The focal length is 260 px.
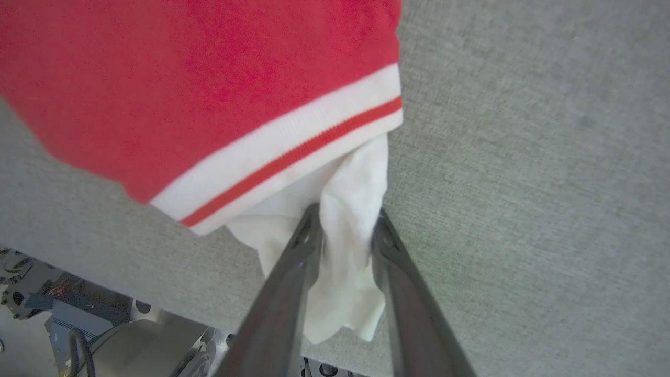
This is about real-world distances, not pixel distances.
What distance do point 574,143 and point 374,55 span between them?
7.2 cm

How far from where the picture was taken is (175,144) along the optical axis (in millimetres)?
94

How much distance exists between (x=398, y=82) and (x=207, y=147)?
0.070m

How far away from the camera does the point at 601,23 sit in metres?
0.075

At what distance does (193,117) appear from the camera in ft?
0.301

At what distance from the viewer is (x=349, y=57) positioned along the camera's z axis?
8.4cm

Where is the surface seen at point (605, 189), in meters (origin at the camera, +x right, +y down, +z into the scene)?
(0.094, 0.001, 0.086)

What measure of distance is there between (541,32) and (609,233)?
7.5cm

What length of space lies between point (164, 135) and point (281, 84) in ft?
0.156

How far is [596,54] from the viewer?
0.077 m

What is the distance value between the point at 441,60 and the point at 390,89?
0.058ft

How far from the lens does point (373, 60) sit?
0.277 feet

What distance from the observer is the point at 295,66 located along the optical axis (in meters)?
0.085

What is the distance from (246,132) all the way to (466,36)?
0.077m

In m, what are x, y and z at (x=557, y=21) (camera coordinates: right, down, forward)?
(0.068, -0.050, 0.075)

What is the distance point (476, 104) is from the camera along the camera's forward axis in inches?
3.25

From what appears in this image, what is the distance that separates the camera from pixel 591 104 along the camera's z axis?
0.261 feet

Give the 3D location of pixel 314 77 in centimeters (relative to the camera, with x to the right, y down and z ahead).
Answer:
(-0.6, -3.6, 8.5)
